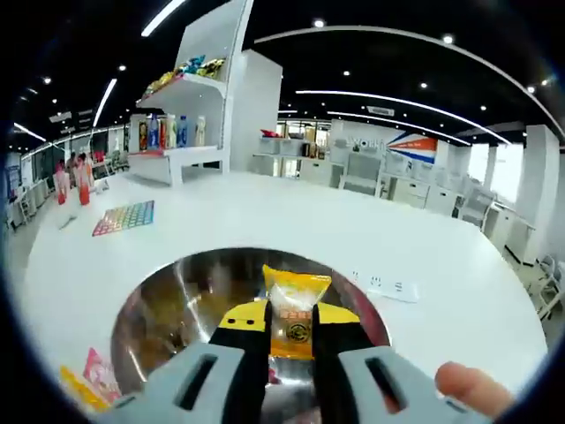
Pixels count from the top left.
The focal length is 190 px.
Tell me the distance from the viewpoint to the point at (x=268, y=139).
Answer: Its depth is about 2.49 meters.
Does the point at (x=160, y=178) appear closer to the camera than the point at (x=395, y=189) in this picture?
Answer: yes
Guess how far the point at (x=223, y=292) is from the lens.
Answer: Estimated at 0.18 meters.
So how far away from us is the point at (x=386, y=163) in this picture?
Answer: It's about 1.82 meters away.
